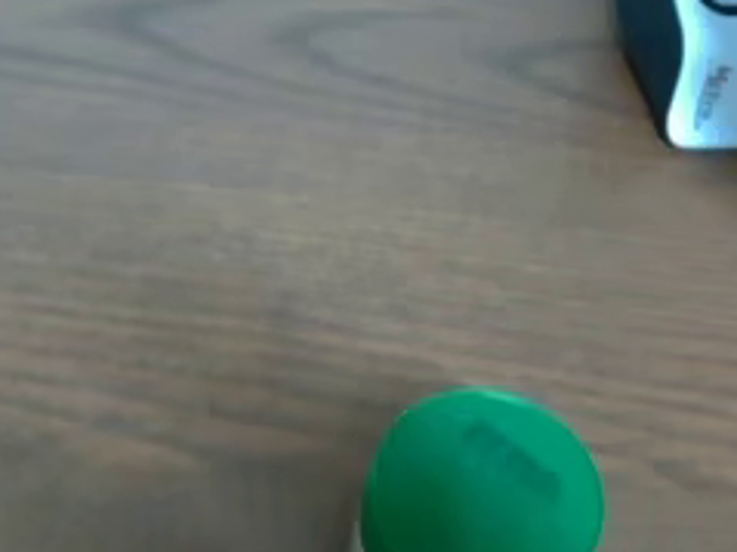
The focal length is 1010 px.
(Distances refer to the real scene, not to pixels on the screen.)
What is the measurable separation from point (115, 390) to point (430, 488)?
15.6 centimetres

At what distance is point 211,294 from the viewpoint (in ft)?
1.340

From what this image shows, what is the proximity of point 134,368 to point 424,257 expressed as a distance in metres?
0.131

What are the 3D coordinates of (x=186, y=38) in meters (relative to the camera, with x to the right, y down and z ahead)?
(-0.089, -0.115, 0.513)

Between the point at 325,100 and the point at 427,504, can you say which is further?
the point at 325,100

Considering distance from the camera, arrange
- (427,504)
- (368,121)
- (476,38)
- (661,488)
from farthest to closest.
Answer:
(476,38) > (368,121) > (661,488) > (427,504)

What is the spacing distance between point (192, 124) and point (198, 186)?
0.040 meters

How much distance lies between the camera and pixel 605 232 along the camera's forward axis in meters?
0.457

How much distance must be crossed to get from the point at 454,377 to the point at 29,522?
0.543 feet

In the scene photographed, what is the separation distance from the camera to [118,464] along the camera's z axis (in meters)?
0.354

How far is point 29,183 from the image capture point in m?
0.437

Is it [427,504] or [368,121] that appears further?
[368,121]

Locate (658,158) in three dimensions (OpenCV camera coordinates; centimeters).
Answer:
(14.3, -5.6, 49.4)

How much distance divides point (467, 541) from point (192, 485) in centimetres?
12.9

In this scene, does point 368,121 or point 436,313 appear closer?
point 436,313

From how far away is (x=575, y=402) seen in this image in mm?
393

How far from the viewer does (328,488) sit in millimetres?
356

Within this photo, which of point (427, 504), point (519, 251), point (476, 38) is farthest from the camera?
point (476, 38)

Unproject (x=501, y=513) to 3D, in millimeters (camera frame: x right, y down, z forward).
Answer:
(36, 63, 261)

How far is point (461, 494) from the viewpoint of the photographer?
0.263 metres

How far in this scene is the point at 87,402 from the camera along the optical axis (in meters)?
0.370

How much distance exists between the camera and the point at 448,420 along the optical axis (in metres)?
0.278

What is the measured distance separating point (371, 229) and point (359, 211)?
1.2cm
